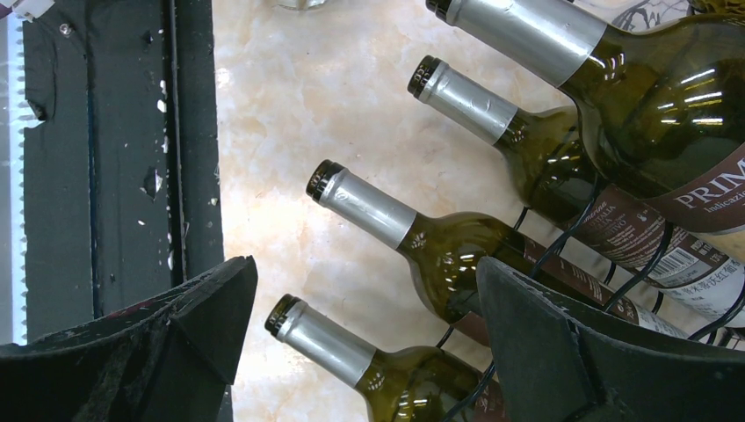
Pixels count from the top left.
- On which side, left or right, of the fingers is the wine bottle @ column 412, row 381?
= right
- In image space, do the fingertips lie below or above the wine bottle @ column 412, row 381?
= above
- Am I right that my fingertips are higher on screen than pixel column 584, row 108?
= no
